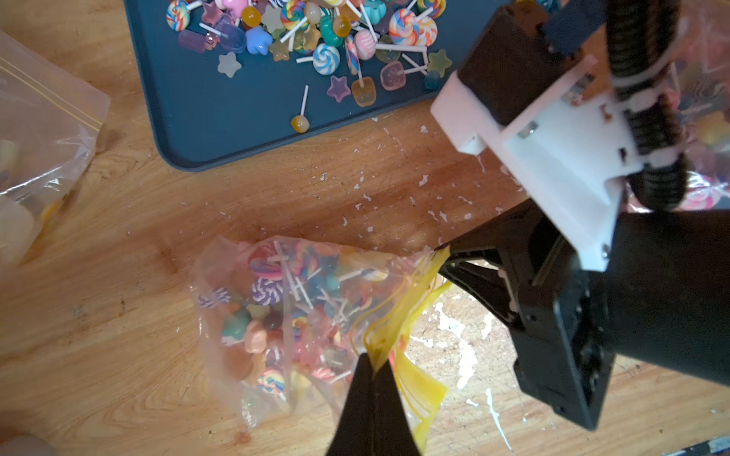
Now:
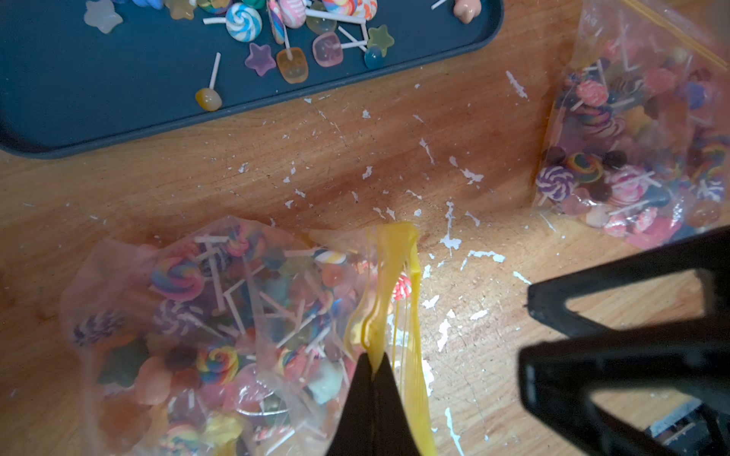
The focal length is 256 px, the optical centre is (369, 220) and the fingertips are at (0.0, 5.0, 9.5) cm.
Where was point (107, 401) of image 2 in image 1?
[226, 348]
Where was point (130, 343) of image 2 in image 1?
[238, 310]
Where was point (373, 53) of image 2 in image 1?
[432, 75]
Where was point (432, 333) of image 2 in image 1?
[476, 322]
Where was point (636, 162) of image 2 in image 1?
[708, 171]
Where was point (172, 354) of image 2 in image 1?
[266, 319]
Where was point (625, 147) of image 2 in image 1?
[695, 156]
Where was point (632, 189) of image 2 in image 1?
[699, 200]
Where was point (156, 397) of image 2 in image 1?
[257, 348]
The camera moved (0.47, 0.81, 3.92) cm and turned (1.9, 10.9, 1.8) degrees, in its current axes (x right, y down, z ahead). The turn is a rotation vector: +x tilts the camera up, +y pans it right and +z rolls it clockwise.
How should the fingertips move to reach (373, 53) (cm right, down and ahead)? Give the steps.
Match in image 1: (432, 75)
Lens distortion: small
Without the rotation = (432, 75) rotated by (-1.9, -10.9, -1.8) degrees = (377, 89)
Parallax in y = 89 - 53 = 36 px
Pixels from centre = 89 - 220 = -131 px
Depth = (focal length * move down - pixels from centre * move ahead) / parallax = (256 * 0.81 - (-131) * 3.92) / 36 = (207.36 - (-513.52)) / 36 = 720.88 / 36 = 20.0 cm
Right of the camera ≈ 0.3 cm
Down from the camera ≈ -12.3 cm
From the fingertips = (right, down, depth) - fingertips = (0.3, -12.3, 20.0) - (0.0, 5.0, 9.5) = (0.3, -17.3, 10.5) cm
If I closed now, would that point be between the fingertips? no
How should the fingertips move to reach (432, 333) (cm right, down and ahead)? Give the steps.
Match in image 1: (476, 322)
Lens distortion: small
Without the rotation = (476, 322) rotated by (-1.9, -10.9, -1.8) degrees = (426, 323)
Parallax in y = 323 - 333 = -10 px
Pixels from centre = 323 - 220 = 103 px
Depth = (focal length * move down - pixels from centre * move ahead) / parallax = (256 * 0.81 - 103 * 3.92) / (-10) = (207.36 - 403.76) / (-10) = -196.4 / (-10) = 19.6 cm
Right of the camera ≈ 4.8 cm
Down from the camera ≈ 8.1 cm
From the fingertips = (right, down, depth) - fingertips = (4.8, 8.1, 19.6) - (0.0, 5.0, 9.5) = (4.8, 3.1, 10.1) cm
If I closed now, would that point be between the fingertips? no
